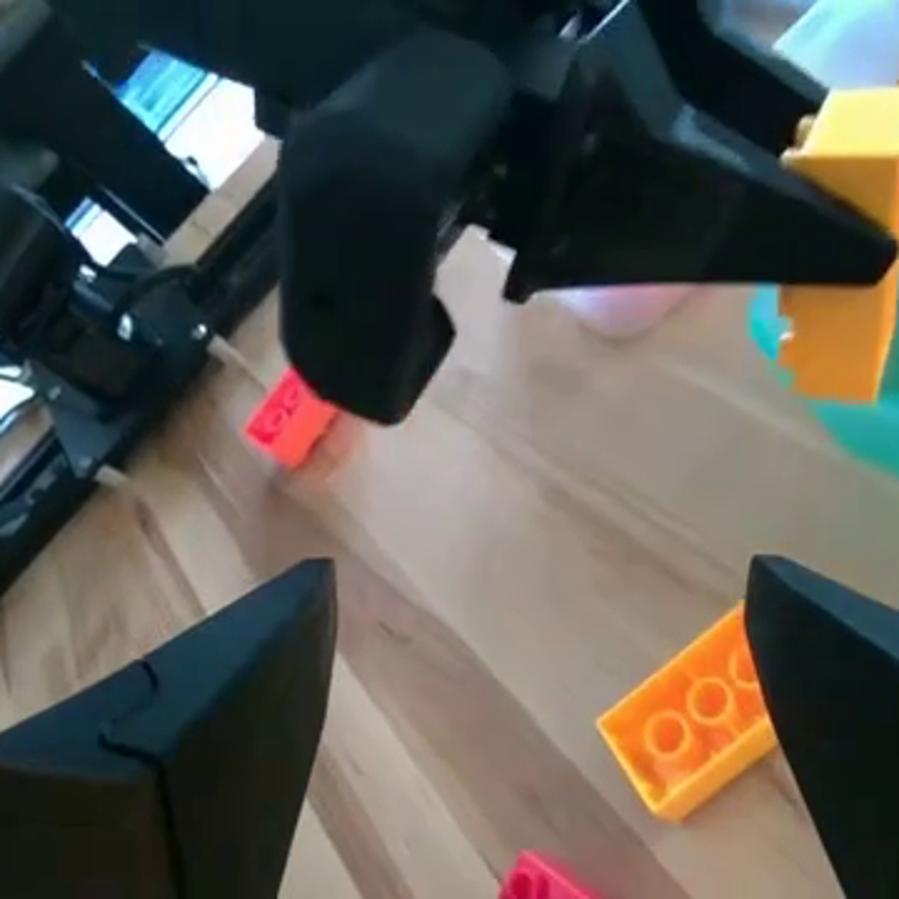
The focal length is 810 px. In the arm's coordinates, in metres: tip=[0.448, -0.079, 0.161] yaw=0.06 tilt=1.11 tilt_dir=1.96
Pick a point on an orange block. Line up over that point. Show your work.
Orange block: at (695, 720)
Going straight down, the gripper lands at: (846, 833)
Gap right in the image ≈ -0.029 m
Gap up in the image ≈ 0.029 m
Image right, in the arm's axes = (cos(yaw), sin(yaw)) = (cos(0.06), sin(0.06)) = (0.998, 0.060)
Image up, in the arm's axes = (-sin(yaw), cos(yaw)) = (-0.060, 0.998)
Move = gap right × image right + gap up × image up = -0.029 × (0.998, 0.060) + 0.029 × (-0.060, 0.998) = (-0.031, 0.027) m
Target = tip + move = (0.448, -0.079) + (-0.031, 0.027) = (0.417, -0.052) m
Length of the move = √((-0.031)² + 0.027²) = 0.041 m
Lined up before the move (within 0.02 m)? 0.041 ≥ 0.02, so no
